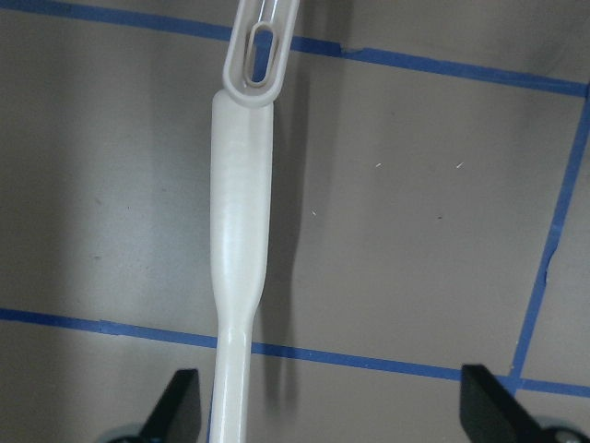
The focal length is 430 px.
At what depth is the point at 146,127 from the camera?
317mm

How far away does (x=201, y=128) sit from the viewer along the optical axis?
31.8 centimetres

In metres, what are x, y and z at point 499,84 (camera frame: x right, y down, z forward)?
(0.149, -0.102, 0.314)

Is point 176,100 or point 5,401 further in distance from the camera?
point 5,401

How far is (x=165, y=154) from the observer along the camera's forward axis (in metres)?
0.32

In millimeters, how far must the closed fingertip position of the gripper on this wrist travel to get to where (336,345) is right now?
200

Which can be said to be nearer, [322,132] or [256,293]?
[256,293]

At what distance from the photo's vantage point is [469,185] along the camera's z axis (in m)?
0.33

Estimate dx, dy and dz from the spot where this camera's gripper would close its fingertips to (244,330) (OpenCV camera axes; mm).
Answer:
(-47, 14, 126)

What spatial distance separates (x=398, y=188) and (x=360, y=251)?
5.7 centimetres

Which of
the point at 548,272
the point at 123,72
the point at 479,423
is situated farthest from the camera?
the point at 548,272

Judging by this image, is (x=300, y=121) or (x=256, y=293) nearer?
(x=256, y=293)

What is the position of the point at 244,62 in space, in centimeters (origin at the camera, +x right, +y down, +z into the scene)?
(-2.7, -8.5, 22.7)

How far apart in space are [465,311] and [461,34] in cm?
21.3

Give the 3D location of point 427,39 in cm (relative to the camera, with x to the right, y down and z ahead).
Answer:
(9.4, -13.2, 30.7)

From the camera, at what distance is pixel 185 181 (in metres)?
0.33

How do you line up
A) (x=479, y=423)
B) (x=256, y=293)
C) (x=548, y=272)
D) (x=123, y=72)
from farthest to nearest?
(x=548, y=272) → (x=123, y=72) → (x=256, y=293) → (x=479, y=423)

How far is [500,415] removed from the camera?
4.58 inches

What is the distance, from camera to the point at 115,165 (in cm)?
32.3

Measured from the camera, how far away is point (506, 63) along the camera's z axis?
1.021ft

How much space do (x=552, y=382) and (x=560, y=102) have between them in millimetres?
231

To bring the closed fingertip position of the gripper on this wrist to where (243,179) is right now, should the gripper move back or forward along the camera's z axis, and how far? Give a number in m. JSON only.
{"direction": "forward", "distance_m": 0.105}

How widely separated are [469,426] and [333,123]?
0.23 m

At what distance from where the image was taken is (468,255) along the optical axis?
340 mm

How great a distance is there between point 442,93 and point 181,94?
0.19m

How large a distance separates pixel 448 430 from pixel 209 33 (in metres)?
0.38

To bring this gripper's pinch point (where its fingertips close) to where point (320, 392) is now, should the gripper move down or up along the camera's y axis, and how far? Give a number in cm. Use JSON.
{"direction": "down", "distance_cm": 8.6}
